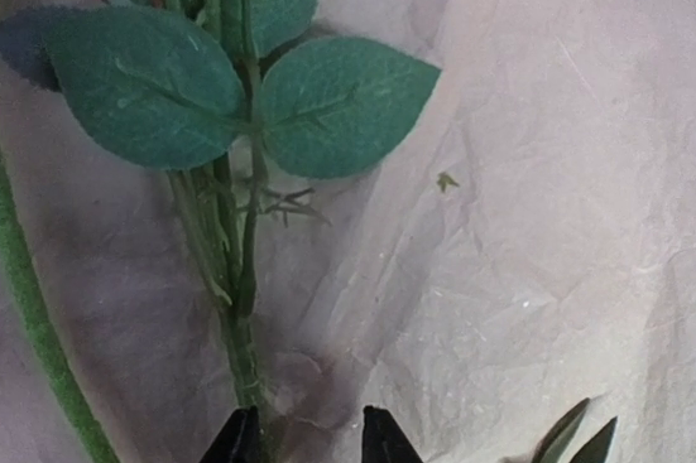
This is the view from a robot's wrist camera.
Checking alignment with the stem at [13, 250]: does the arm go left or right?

Left.

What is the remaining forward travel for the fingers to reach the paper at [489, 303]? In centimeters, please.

2.2 centimeters.

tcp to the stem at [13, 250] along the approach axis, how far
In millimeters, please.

9 millimeters.

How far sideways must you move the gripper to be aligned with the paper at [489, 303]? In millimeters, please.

46 millimeters to the right.

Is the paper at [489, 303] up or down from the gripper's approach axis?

Up.

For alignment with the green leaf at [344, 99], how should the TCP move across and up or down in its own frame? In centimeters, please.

0.7 centimeters to the right and 7.0 centimeters up.

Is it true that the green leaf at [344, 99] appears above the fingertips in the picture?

Yes.

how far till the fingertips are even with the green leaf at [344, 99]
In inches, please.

1.1 inches.

